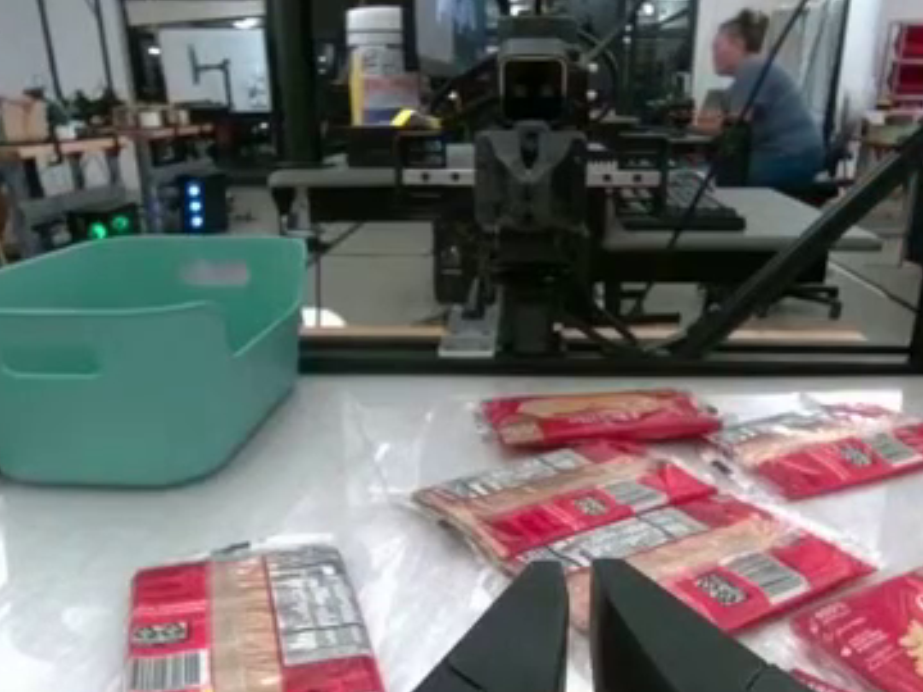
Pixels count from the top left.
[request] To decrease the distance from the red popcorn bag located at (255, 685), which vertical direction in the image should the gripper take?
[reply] Down
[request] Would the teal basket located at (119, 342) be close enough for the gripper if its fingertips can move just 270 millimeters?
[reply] No
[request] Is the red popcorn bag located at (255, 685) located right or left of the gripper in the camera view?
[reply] Left
